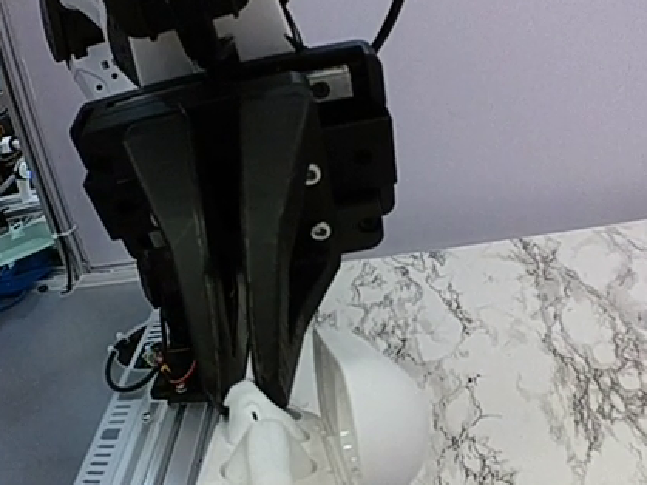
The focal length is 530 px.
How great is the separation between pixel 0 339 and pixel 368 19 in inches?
25.53

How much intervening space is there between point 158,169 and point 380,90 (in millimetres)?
75

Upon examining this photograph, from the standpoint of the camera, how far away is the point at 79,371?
1.817 ft

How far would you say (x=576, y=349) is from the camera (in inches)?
18.80

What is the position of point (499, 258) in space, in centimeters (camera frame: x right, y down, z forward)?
(22.2, 2.0, 64.9)

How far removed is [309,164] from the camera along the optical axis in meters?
0.136

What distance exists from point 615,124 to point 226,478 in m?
0.767

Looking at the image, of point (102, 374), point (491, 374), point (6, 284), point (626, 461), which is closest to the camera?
point (626, 461)

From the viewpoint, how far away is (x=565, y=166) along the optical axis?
27.66 inches

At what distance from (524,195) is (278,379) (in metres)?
0.688

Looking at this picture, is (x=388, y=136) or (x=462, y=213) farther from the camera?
(x=462, y=213)

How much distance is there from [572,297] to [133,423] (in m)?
0.480

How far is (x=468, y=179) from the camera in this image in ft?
2.341

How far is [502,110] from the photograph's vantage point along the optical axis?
671 mm

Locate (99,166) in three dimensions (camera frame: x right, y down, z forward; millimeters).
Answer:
(-68, -24, 151)

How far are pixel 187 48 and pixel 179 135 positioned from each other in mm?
36

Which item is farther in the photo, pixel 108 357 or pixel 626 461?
pixel 108 357

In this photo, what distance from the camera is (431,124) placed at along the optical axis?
26.78 inches

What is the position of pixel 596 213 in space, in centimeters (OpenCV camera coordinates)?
(41.3, -4.4, 73.5)

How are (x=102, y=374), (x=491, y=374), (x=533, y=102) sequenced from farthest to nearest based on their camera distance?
(x=533, y=102)
(x=102, y=374)
(x=491, y=374)

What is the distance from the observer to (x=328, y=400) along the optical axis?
0.095 metres

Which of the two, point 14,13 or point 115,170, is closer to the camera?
point 115,170

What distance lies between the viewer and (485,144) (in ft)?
2.266
